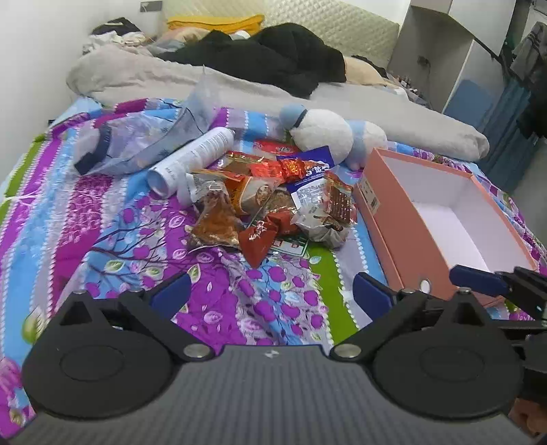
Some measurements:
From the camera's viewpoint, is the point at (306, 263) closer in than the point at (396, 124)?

Yep.

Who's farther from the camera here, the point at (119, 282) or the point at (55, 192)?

The point at (55, 192).

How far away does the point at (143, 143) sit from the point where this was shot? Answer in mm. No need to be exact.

431 mm.

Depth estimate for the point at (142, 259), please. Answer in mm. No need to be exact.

310 mm.

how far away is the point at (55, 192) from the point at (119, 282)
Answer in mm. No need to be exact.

234 mm.

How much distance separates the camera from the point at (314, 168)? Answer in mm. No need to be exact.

484 mm.

